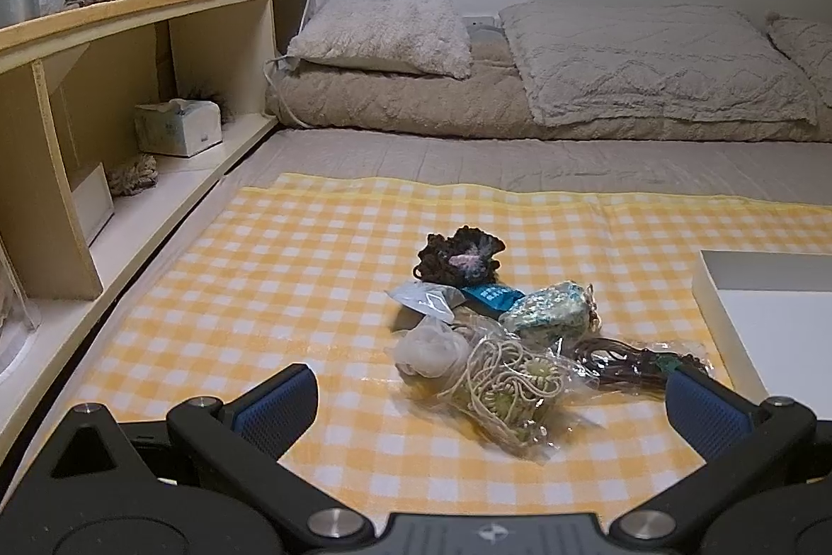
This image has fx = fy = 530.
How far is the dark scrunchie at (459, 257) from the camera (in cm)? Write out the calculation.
Actual span ≈ 6.6 cm
Edges: (453, 286), (466, 226)
Span in pixels = √((466 - 453)² + (286 - 226)²) = 61 px
Distance = focal length · actual span / span in pixels = 530 · 6.6 / 61 = 57.3 cm
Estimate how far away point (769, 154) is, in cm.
99.8
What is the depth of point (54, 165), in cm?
35.8
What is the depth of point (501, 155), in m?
0.94
